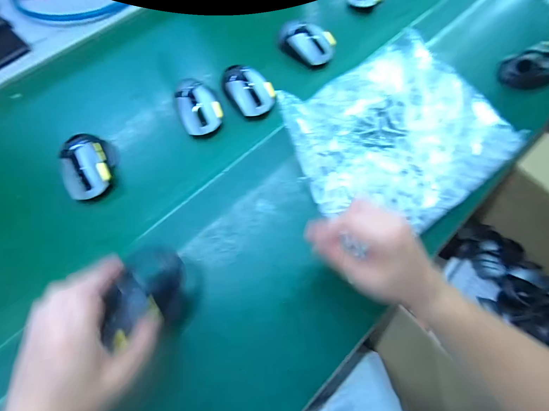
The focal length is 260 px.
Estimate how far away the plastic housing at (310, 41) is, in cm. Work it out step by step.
Edges: (282, 28), (332, 57)
Actual size ≈ 11.2 cm
Size in the image = √((332 - 282)² + (57 - 28)²) = 58 px
Distance = focal length · actual size / size in the image = 260 · 11.2 / 58 = 50.2 cm
